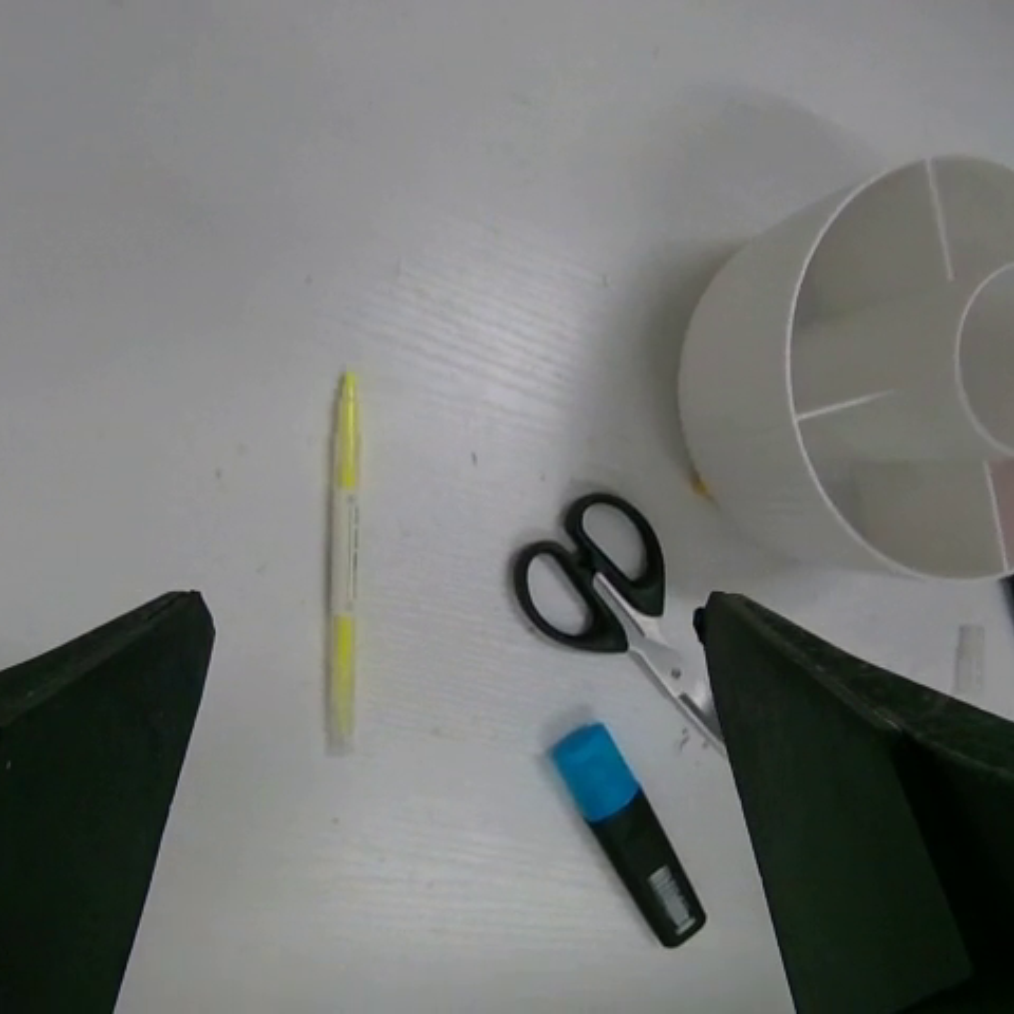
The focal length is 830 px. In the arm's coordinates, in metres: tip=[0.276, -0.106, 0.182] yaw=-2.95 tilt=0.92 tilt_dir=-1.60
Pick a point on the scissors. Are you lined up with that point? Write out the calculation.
Scissors: at (624, 607)
Where the gripper would land if it went straight down: (344, 561)
Offset right in the picture ≈ 0.116 m
Offset up in the picture ≈ -0.021 m
Picture right, in the arm's axes = (cos(yaw), sin(yaw)) = (cos(-2.95), sin(-2.95)) = (-0.982, -0.190)
Picture up, in the arm's axes = (-sin(yaw), cos(yaw)) = (0.190, -0.982)
Move = offset right × picture right + offset up × picture up = 0.116 × (-0.982, -0.190) + (-0.021) × (0.190, -0.982) = (-0.118, -0.001) m
Goal = tip + move = (0.276, -0.106) + (-0.118, -0.001) = (0.158, -0.107) m
Length of the move = √((-0.118)² + (-0.001)²) = 0.118 m
Lined up (within 0.02 m)? 0.118 ≥ 0.02, so no
